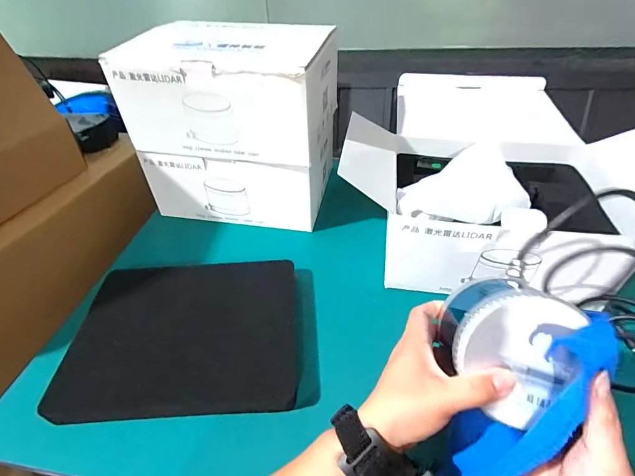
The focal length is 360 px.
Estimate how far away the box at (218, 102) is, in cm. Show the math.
Edges: (102, 72), (336, 81)
Actual size ≈ 34.5 cm
Size in the image = √((336 - 102)² + (81 - 72)²) = 234 px
Depth = focal length × actual size / size in the image = 360 × 34.5 / 234 = 53.1 cm
